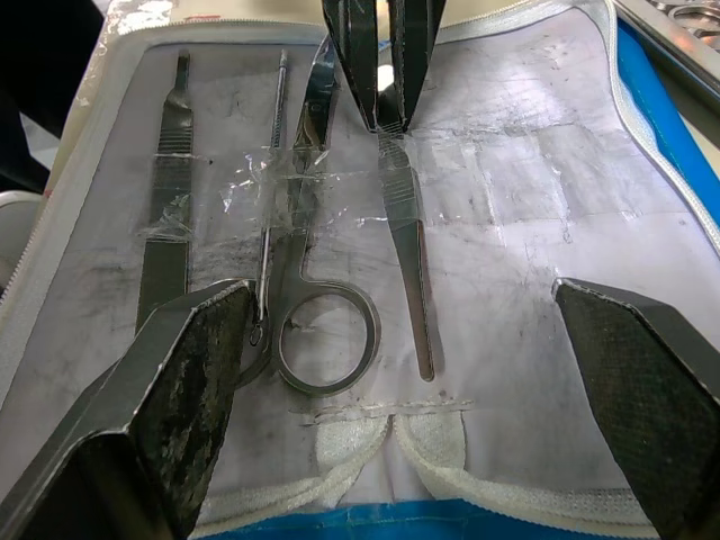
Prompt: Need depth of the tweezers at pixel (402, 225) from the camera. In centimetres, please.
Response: Roughly 11.7 centimetres

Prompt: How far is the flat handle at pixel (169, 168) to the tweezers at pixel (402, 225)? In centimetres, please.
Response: Roughly 7.0 centimetres

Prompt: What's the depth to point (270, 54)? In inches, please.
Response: Roughly 6.1 inches

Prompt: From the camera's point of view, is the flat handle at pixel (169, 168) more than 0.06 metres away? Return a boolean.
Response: True

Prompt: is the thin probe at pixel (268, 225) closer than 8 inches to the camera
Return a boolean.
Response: True

